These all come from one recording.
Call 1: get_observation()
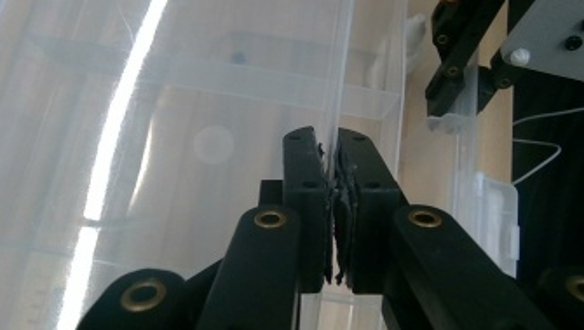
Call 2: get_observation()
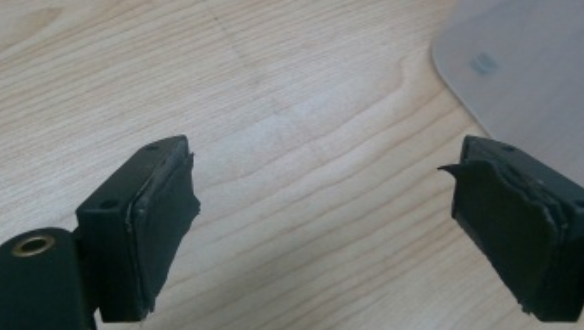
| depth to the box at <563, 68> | 0.14 meters |
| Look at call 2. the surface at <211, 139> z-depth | 0.16 meters |
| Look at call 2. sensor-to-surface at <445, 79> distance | 0.18 meters |
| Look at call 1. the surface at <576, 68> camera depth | 0.15 meters |
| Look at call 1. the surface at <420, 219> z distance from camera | 0.08 meters |
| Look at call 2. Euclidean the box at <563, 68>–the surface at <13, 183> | 0.21 meters |
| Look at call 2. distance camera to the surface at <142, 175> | 0.08 meters |
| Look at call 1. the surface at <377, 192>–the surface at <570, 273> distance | 0.04 meters |
